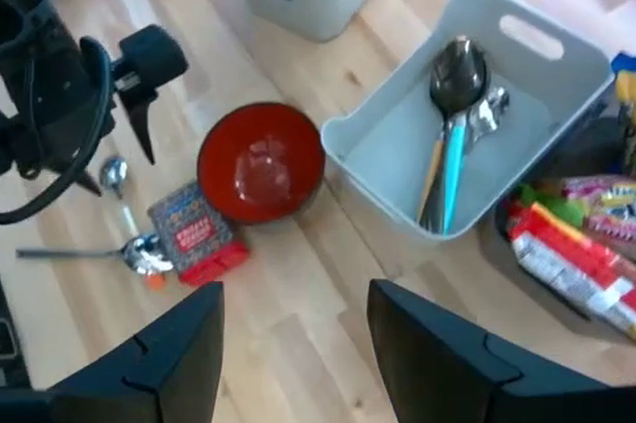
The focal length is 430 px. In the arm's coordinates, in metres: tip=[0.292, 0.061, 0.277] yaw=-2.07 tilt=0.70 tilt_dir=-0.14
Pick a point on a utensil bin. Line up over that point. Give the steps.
Utensil bin: pixel (477, 129)
Going straight down, the gripper lands at: (371, 340)
Error right in the picture ≈ 0.108 m
Error up in the picture ≈ 0.188 m
Picture right, in the arm's axes = (cos(yaw), sin(yaw)) = (cos(-2.07), sin(-2.07)) = (-0.479, -0.878)
Picture up, in the arm's axes = (-sin(yaw), cos(yaw)) = (0.878, -0.479)
Move = error right × picture right + error up × picture up = 0.108 × (-0.479, -0.878) + 0.188 × (0.878, -0.479) = (0.113, -0.185) m
Goal = tip + move = (0.292, 0.061) + (0.113, -0.185) = (0.405, -0.124) m
Length of the move = √(0.113² + (-0.185)²) = 0.217 m
Lined up before the move (within 0.02 m)? 0.217 ≥ 0.02, so no
